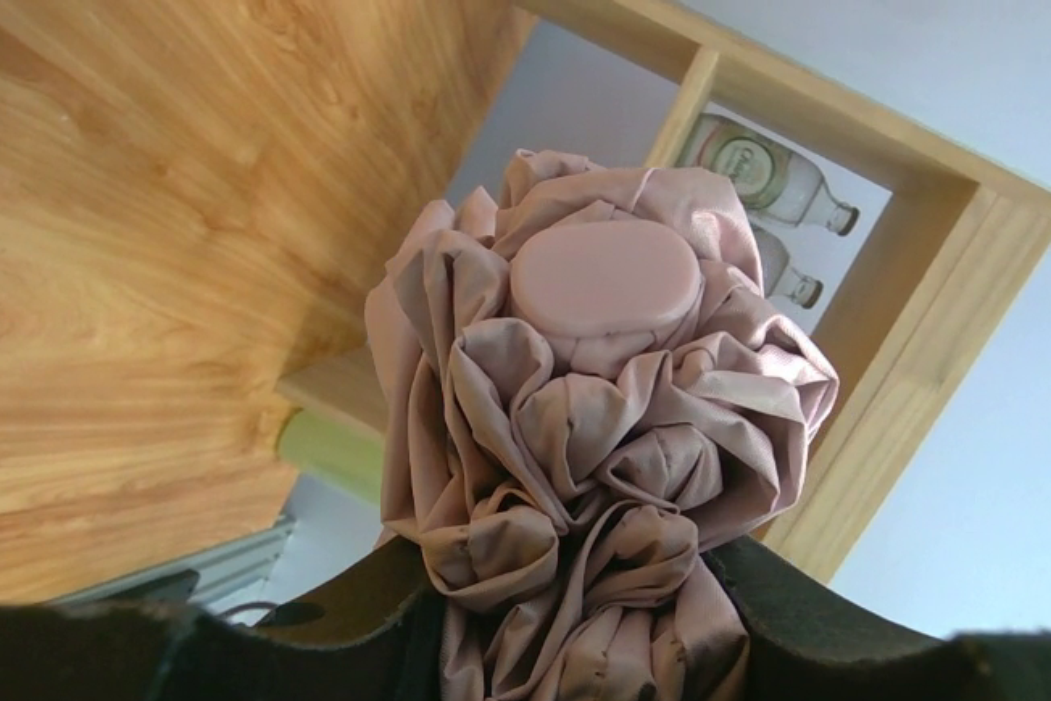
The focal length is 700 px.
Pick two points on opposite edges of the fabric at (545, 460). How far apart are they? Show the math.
Real size ≈ 5.4 cm
Edge pixels: (386, 460), (803, 460)
Size in pixels = 803 - 386 = 417 px
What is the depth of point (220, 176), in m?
0.386
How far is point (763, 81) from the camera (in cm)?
49.7
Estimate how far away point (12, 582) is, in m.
0.381
